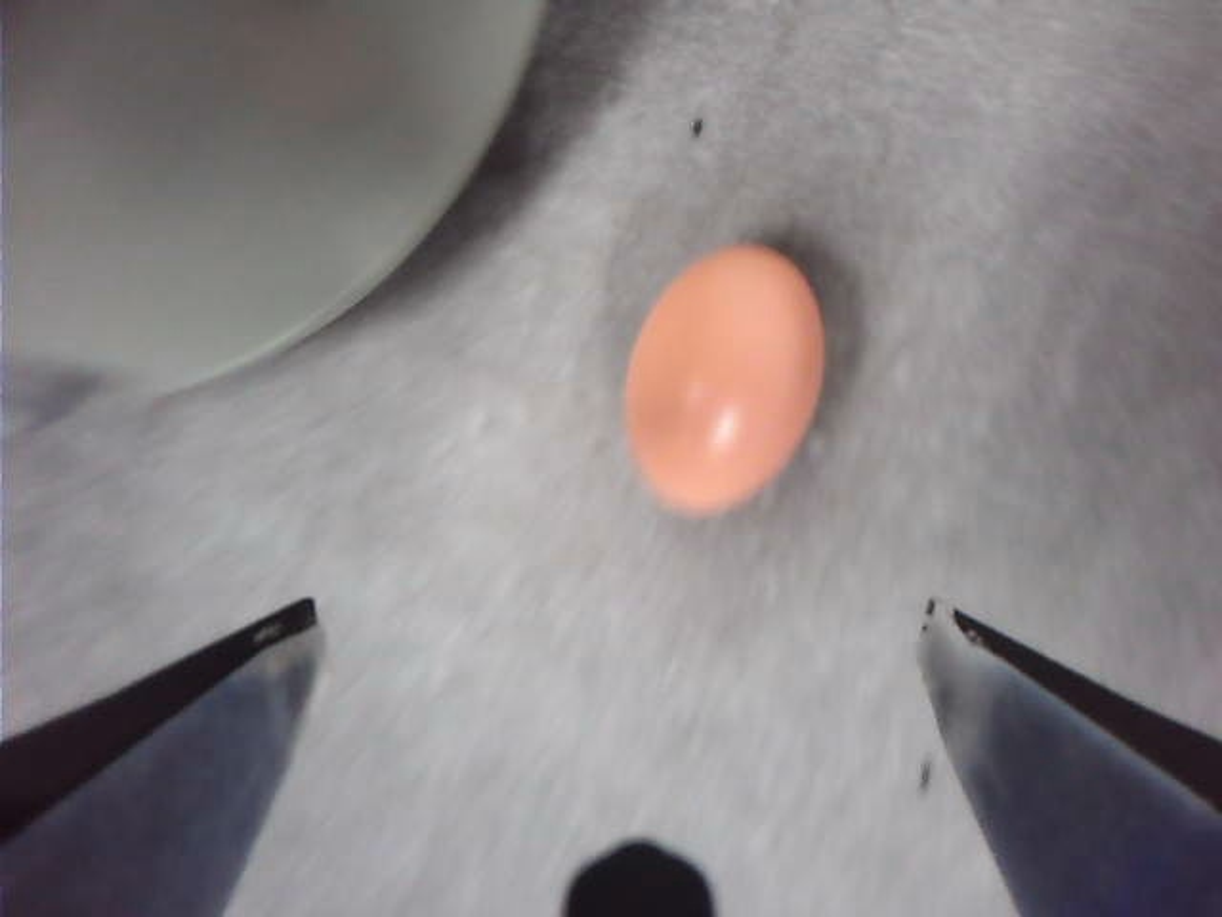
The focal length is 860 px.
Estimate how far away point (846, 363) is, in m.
0.212
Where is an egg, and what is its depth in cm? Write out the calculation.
Location: (722, 386)
Opposite edges: (662, 501), (784, 257)
Size in the image = sqrt((784 - 662)^2 + (501 - 257)^2) = 273 px
Actual size: about 6.1 cm
Depth = focal length * actual size / size in the image = 860 * 6.1 / 273 = 19.2 cm
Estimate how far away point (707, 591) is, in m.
0.218
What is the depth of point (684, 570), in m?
0.220
